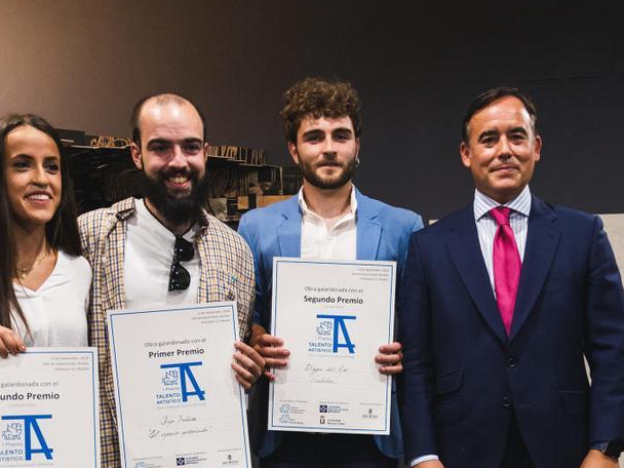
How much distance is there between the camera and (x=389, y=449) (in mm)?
2260

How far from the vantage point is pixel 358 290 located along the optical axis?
2.14 metres

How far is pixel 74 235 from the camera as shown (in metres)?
2.06

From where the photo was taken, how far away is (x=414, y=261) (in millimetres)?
2209

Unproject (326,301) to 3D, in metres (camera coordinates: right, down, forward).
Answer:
(0.05, 0.22, 2.14)

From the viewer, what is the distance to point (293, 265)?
2.15 m

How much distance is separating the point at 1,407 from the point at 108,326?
0.35 meters

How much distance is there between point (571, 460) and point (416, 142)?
7.24ft

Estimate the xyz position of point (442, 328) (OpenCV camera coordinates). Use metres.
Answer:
(0.41, 0.30, 2.12)

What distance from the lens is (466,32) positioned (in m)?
3.82

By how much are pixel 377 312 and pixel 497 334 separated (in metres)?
0.37

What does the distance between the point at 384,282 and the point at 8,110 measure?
3196 millimetres

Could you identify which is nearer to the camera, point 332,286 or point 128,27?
point 332,286

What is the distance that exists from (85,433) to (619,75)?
131 inches

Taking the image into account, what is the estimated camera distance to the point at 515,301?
206 cm

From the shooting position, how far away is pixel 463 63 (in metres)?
3.83

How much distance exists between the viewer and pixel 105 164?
325 cm

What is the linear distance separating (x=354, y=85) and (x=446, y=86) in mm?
529

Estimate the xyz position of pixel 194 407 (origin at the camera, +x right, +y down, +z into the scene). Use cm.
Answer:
(-35, 52, 198)

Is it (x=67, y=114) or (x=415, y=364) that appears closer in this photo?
(x=415, y=364)

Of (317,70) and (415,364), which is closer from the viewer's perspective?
(415,364)
